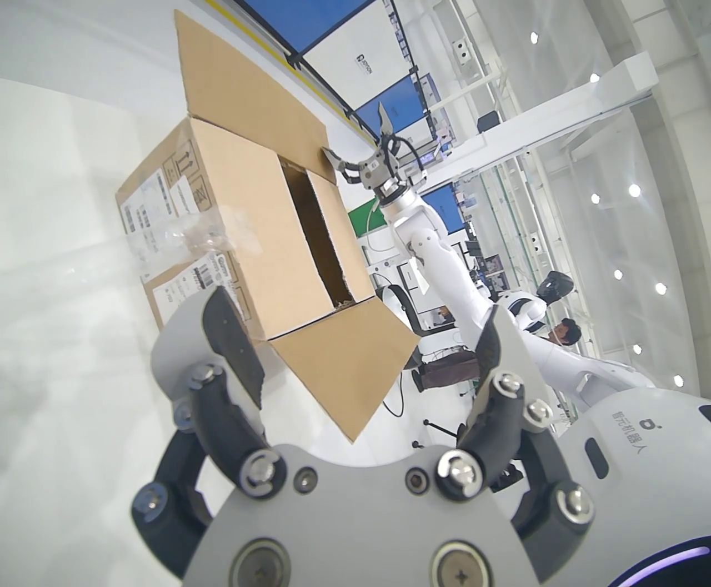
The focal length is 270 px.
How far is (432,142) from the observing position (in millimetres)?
4897

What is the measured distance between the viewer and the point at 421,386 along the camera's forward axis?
2907 mm

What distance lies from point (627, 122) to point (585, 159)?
116.1 cm

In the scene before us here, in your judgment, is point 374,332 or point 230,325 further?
point 374,332

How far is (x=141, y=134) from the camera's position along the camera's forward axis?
36.0 centimetres

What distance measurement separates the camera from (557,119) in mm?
3910

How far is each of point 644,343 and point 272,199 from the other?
7.079m

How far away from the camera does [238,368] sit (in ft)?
0.307

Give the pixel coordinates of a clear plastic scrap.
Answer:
(206, 234)

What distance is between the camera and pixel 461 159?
498.5cm

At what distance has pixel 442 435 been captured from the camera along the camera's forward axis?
2.944 m

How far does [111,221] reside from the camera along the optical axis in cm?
30.1

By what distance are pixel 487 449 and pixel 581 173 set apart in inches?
272.64

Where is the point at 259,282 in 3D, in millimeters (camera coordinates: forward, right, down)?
(264, -103, -11)

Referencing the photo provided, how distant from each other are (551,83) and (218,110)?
6525mm

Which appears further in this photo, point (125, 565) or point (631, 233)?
point (631, 233)

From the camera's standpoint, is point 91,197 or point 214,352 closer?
point 214,352

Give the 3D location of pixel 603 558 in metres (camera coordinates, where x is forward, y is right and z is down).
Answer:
(0.255, 0.273, 0.303)
